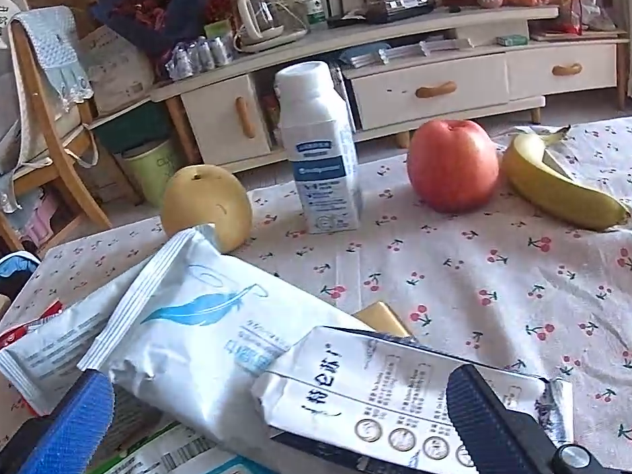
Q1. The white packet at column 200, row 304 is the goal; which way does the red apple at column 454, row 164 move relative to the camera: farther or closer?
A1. closer

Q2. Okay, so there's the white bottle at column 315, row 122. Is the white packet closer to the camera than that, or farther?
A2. closer

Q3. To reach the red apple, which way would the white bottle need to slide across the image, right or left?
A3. right

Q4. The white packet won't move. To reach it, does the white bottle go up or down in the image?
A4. down

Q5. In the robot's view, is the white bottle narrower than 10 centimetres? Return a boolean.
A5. true

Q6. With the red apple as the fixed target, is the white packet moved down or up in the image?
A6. up

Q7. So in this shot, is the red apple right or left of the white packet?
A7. right

